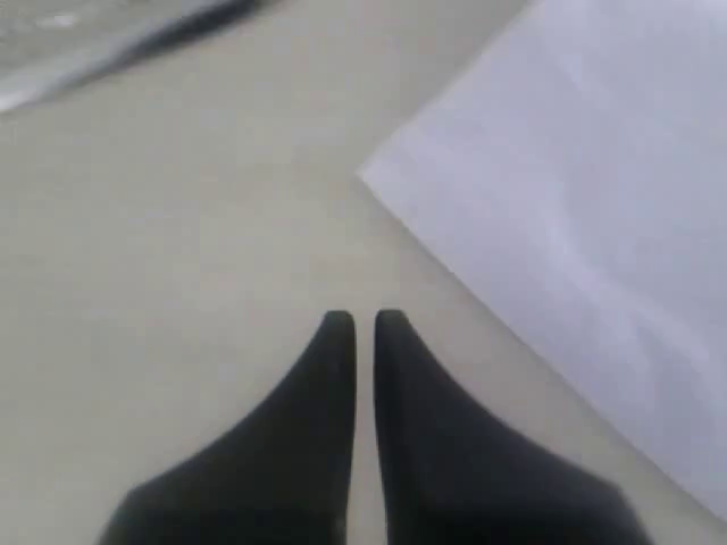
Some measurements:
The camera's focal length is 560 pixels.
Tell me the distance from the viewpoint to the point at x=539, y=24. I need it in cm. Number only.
16.6

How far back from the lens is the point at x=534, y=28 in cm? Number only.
16.6

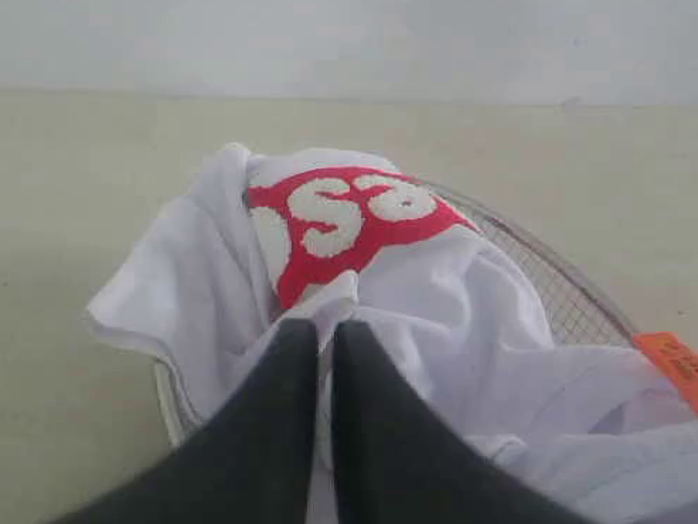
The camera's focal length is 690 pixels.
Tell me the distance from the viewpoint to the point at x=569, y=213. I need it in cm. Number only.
51.7

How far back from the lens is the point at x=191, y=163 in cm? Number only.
55.2

